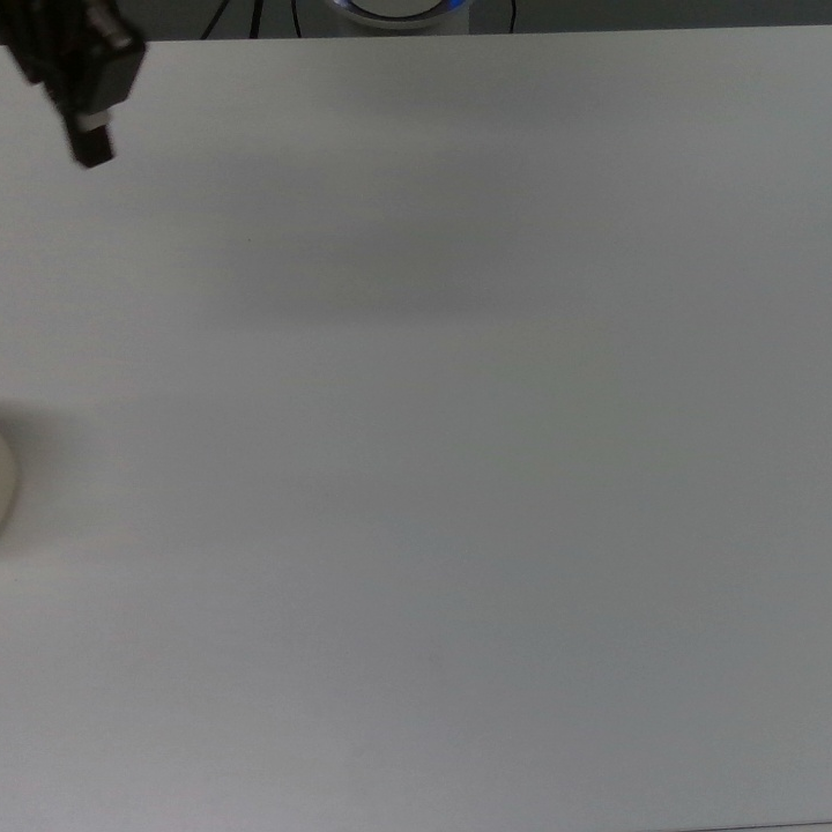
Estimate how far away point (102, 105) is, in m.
0.570
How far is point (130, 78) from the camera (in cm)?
55.6
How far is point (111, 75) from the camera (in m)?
0.539
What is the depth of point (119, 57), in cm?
53.0
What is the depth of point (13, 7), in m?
0.544
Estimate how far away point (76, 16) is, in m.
0.525
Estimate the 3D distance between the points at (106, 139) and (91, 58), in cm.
7.7
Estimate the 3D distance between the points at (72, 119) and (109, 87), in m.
0.051
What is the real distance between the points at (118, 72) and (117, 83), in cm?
1.2
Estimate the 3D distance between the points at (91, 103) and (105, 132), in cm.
4.5
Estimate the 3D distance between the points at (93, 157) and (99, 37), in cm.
8.8
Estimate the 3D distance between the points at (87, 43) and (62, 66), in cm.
2.0
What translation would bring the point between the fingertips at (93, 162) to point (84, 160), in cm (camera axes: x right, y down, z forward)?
0.0, 0.2, -1.2
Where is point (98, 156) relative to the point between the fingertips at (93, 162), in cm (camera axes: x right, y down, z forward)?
0.9, 0.0, -1.5
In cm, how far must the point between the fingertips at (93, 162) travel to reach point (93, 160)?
1.8
